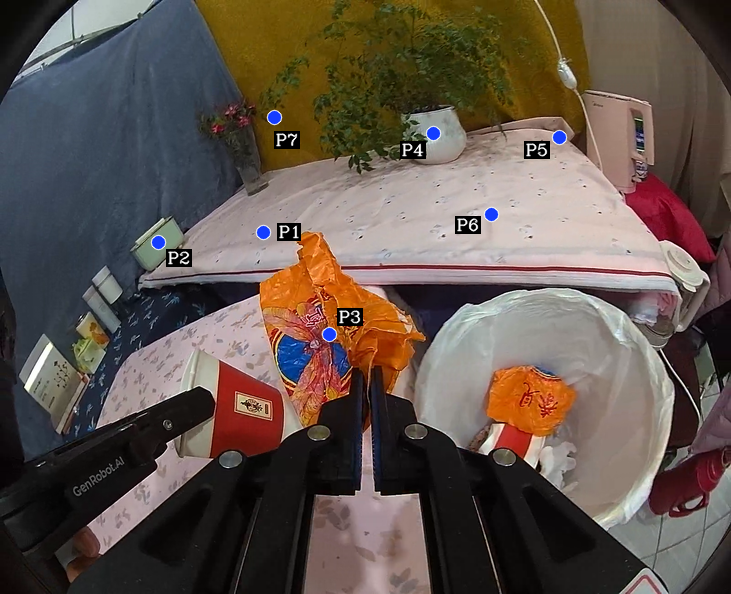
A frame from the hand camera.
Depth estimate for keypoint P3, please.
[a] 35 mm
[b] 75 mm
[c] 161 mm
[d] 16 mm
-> [c] 161 mm
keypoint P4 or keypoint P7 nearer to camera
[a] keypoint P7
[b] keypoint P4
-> [b] keypoint P4
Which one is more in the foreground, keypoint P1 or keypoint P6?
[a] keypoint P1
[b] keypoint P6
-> [b] keypoint P6
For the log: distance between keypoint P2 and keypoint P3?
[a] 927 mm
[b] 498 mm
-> [a] 927 mm
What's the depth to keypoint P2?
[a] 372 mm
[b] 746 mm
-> [b] 746 mm
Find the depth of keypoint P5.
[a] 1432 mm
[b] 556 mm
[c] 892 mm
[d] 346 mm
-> [b] 556 mm
